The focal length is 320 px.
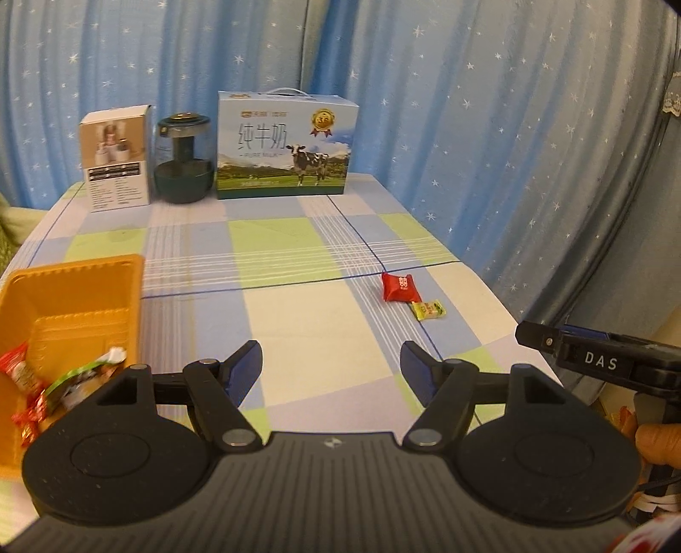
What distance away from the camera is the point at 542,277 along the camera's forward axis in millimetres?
1033

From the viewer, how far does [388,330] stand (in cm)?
40.1

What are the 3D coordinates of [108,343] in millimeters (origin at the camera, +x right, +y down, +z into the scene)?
(-264, 87, 299)

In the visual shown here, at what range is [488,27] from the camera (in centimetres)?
59.2

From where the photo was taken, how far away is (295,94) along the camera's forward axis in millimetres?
592

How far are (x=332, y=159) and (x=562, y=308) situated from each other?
123.0cm

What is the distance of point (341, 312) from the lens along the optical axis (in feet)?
1.362

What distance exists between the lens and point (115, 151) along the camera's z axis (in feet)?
1.490

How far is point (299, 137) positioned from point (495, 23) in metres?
0.648

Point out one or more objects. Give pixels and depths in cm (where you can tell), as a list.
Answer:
- red snack packet (399, 287): 43.6 cm
- dark glass jar (183, 162)
- handle (281, 89): 56.2 cm
- white box (117, 160): 46.4 cm
- checked tablecloth (298, 306): 41.0 cm
- orange tray (81, 294): 30.8 cm

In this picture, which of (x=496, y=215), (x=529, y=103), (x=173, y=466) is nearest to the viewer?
(x=173, y=466)

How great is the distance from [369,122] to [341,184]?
250 mm

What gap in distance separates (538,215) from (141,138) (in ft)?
3.920

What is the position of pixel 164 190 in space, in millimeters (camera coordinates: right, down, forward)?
(-323, -151, 540)

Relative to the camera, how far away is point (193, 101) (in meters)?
0.724

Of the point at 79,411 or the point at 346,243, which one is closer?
the point at 79,411

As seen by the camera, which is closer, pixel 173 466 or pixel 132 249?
pixel 173 466

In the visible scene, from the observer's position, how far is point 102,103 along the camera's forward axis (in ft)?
2.201
